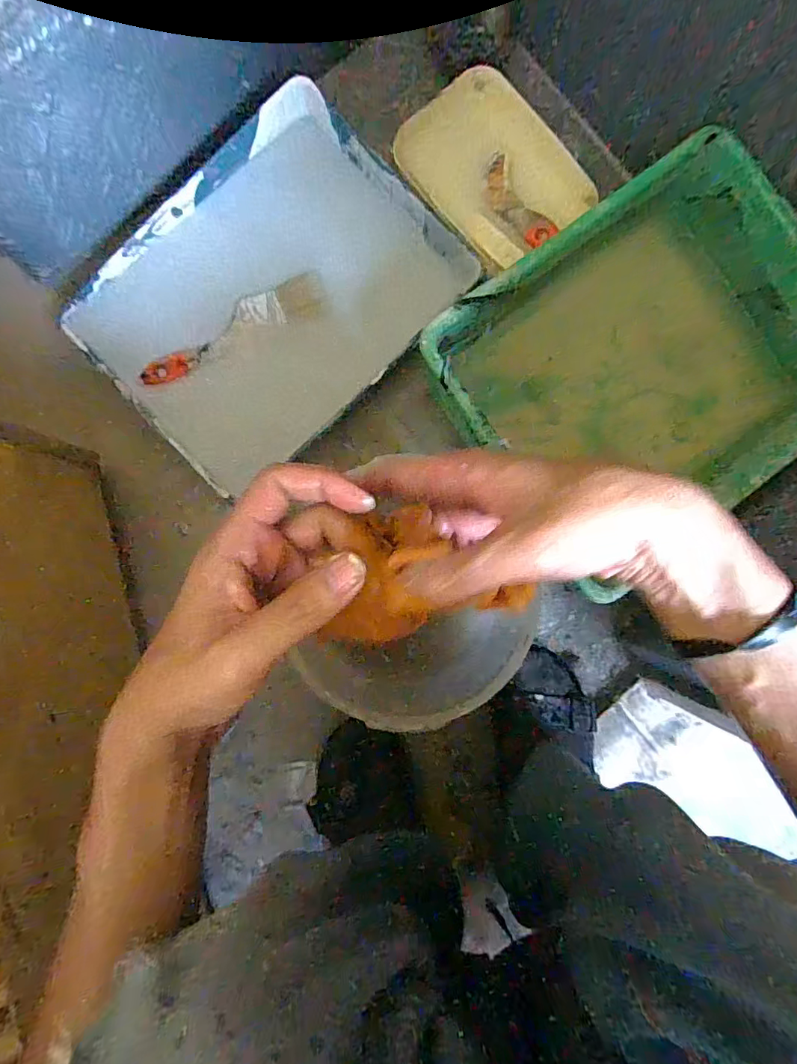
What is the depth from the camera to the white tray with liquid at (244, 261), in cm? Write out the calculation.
Edges: (393, 170), (145, 418)
Actual size across the view ≈ 37.3 cm
Size in the image = √((393 - 145)² + (418 - 170)²) = 351 px
Focal length ≈ 490 px
Distance from the camera = focal length · actual size / size in the image = 490 · 37.3 / 351 = 52.1 cm
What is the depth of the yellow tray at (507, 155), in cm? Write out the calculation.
Edges: (443, 89), (563, 229)
Actual size across the view ≈ 19.3 cm
Size in the image = √((563 - 443)² + (229 - 89)²) = 184 px
Distance from the camera = focal length · actual size / size in the image = 490 · 19.3 / 184 = 51.4 cm
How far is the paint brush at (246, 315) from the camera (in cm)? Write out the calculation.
Edges: (139, 375), (323, 290)
Actual size across the view ≈ 21.6 cm
Size in the image = √((323 - 139)² + (375 - 290)²) = 203 px
Distance from the camera = focal length · actual size / size in the image = 490 · 21.6 / 203 = 52.1 cm
